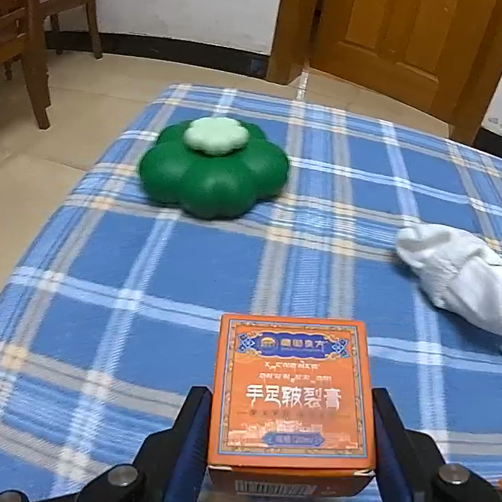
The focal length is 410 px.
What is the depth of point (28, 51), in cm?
99.6
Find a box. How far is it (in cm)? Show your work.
Pixel: (293, 395)
Endpoints: (213, 403), (371, 411)
Size in the image = sqrt((371 - 213)^2 + (411 - 403)^2) = 158 px
Actual size: about 4.2 cm
Distance from the camera = focal length * actual size / size in the image = 410 * 4.2 / 158 = 10.9 cm
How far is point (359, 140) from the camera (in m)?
0.330
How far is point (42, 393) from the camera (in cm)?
15.1
